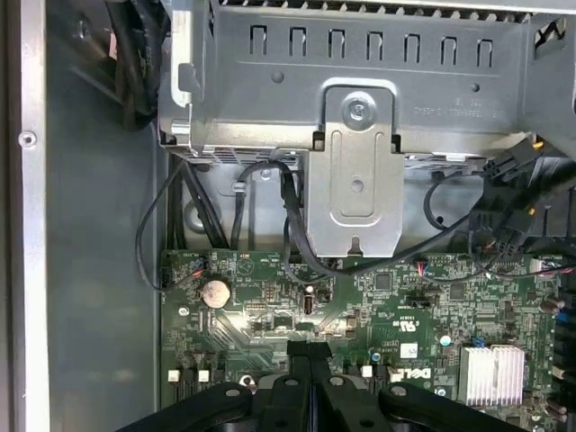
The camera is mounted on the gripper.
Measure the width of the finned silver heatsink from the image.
4.8 cm
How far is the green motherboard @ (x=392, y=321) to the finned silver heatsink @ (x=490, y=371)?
8.4 cm
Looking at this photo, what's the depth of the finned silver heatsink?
26.9 cm
